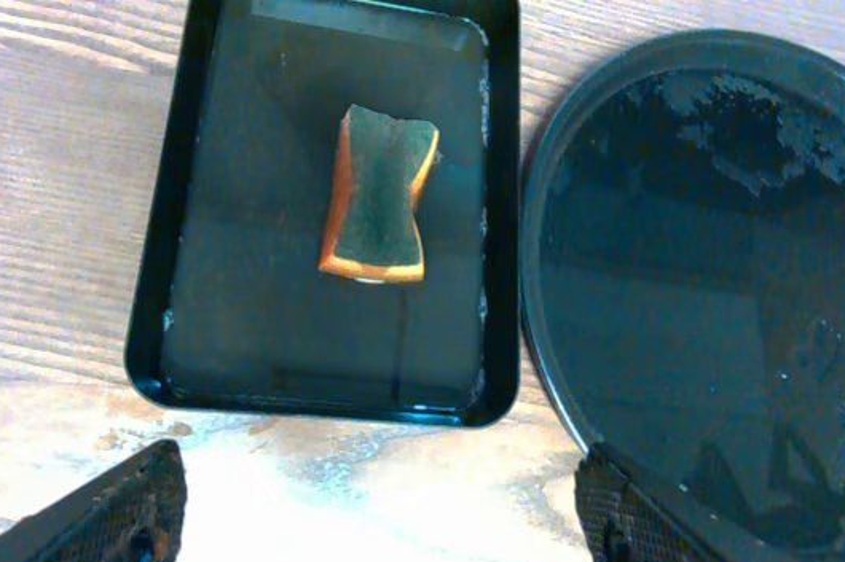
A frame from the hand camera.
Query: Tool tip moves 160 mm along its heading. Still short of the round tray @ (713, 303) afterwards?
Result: yes
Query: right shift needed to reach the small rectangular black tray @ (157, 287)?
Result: no
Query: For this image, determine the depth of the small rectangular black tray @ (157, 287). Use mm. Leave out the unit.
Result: 256
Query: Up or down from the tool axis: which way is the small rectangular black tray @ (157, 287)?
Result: down
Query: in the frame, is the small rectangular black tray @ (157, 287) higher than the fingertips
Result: yes
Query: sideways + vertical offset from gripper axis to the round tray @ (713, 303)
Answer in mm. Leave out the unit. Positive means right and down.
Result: [214, 83]
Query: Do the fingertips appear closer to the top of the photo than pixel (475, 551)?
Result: yes
